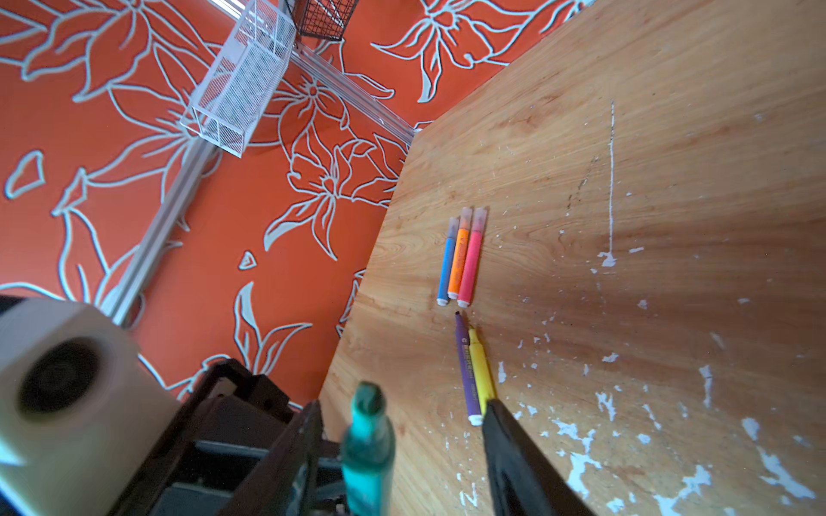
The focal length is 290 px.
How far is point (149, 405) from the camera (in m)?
0.124
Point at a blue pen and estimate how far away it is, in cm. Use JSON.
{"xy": [454, 221], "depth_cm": 46.3}
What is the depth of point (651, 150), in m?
0.253
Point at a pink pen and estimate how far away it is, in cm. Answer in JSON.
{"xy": [480, 213], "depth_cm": 41.2}
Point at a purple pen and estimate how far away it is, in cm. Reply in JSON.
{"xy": [463, 339], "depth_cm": 34.1}
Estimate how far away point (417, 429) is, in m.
0.363
